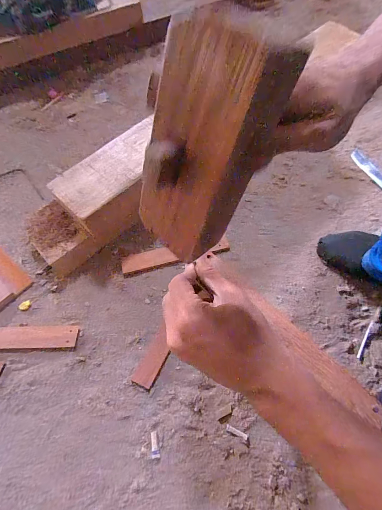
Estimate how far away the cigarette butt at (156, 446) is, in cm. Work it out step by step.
Edges: (155, 430), (155, 459)
True size ≈ 4.3 cm
Size in pixels = 459 - 430 = 29 px
Focal length ≈ 270 px
Depth = focal length * true size / size in pixels = 270 * 4.3 / 29 = 40.0 cm
